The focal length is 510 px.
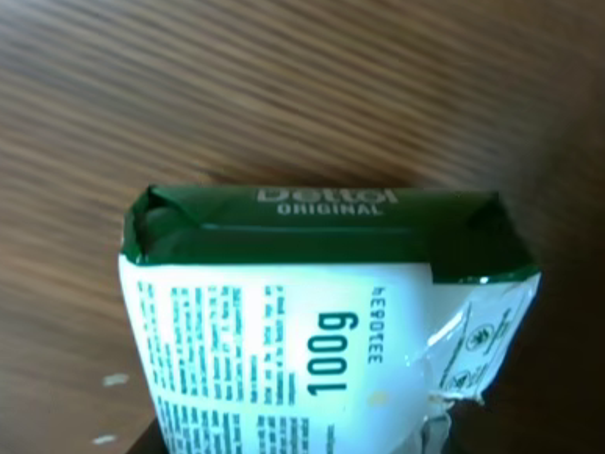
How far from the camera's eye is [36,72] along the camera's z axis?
0.286ft

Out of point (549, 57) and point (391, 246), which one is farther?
point (549, 57)

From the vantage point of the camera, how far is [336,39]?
0.09 meters

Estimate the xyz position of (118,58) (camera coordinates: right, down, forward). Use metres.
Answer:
(-0.031, -0.028, 0.086)

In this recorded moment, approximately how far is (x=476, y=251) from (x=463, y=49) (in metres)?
0.04

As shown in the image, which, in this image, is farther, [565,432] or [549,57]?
[565,432]

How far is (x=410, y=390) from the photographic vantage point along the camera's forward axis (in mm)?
69

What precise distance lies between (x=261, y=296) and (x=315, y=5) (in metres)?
0.05

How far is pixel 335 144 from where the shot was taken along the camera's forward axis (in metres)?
0.09

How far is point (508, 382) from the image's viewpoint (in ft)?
0.39

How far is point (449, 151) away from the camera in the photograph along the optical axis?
3.68 inches

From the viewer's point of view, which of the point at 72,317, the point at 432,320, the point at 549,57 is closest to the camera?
the point at 432,320

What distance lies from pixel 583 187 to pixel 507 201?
1.4 centimetres

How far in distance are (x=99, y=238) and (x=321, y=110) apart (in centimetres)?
5.1

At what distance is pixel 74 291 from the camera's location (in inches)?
4.23

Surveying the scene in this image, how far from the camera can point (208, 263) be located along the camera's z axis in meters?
0.06

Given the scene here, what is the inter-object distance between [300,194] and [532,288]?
3.5 cm

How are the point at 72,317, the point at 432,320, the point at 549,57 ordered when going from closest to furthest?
the point at 432,320 → the point at 549,57 → the point at 72,317

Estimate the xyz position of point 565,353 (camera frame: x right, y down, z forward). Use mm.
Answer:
(60, 29, 115)

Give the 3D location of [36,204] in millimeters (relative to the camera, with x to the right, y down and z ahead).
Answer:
(-52, -4, 98)

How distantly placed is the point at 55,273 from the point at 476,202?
8.4 centimetres

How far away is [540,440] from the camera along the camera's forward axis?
12.9 centimetres

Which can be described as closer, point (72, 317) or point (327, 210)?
point (327, 210)
